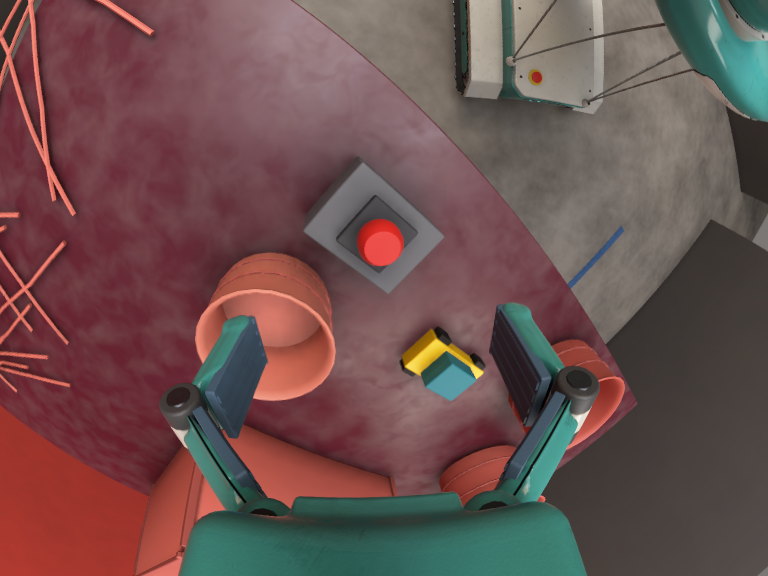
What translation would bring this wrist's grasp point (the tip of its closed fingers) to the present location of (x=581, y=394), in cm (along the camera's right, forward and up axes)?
(6.0, -5.3, -1.2)

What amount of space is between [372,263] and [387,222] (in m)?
0.03

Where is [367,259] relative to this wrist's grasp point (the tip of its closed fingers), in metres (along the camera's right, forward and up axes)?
(-0.010, 0.122, 0.041)

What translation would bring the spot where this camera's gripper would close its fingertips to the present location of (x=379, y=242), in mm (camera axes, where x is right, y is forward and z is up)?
(0, 116, 53)

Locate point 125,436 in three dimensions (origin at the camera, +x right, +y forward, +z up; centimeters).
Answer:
(-45.1, 42.5, -25.9)

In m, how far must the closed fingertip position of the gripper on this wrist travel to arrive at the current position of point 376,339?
0.26

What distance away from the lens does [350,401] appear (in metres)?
0.44

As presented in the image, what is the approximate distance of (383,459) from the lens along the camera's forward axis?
53.3 cm

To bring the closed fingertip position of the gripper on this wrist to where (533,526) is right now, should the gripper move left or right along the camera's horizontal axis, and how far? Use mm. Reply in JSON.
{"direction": "right", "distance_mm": 28}

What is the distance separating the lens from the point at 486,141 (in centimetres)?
101.8

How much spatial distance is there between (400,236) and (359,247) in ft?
0.11

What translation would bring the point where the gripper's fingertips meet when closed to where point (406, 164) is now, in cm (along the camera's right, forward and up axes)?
(2.4, 16.5, 13.4)

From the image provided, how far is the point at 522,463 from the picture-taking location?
67mm

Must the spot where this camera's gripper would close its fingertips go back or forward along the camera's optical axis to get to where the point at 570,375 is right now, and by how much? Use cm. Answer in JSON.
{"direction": "back", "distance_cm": 4.7}

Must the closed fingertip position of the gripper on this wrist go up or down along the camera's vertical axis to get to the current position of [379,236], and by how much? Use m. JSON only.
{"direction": "up", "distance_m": 0.057}

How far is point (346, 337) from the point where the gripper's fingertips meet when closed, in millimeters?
258

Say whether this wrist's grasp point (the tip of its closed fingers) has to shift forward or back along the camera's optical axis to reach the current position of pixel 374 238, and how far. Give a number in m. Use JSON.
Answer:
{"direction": "forward", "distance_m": 0.114}

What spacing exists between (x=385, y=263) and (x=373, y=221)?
0.03 metres

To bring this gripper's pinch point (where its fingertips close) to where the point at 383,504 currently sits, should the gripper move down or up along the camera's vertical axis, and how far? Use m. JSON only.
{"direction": "down", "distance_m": 0.021}

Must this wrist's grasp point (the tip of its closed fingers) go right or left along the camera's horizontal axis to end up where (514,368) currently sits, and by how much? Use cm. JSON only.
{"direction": "right", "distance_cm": 4.9}
